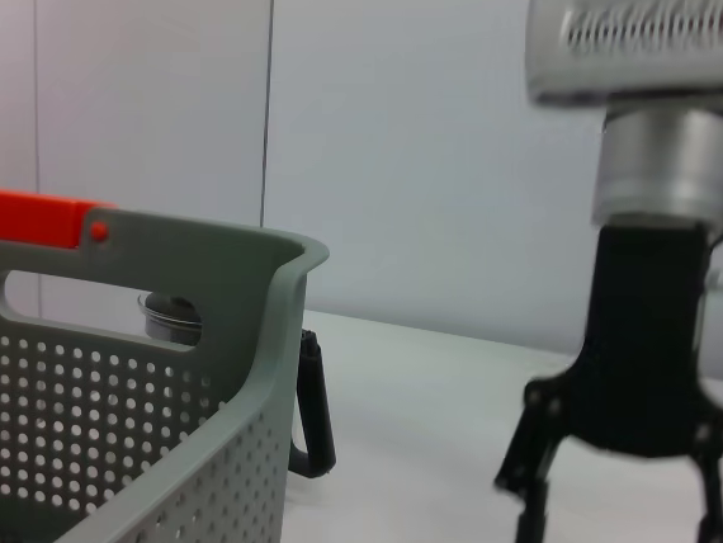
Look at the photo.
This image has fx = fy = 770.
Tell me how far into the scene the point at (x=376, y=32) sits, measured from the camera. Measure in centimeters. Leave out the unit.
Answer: 83.1
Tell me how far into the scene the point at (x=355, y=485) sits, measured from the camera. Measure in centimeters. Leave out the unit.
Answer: 51.5
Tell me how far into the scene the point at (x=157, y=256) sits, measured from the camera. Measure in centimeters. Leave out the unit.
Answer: 35.9
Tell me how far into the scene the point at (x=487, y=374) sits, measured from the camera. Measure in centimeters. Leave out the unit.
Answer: 74.5
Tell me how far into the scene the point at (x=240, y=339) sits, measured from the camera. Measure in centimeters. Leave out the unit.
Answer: 35.0
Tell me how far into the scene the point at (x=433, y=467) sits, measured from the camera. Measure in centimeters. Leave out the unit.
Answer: 55.0
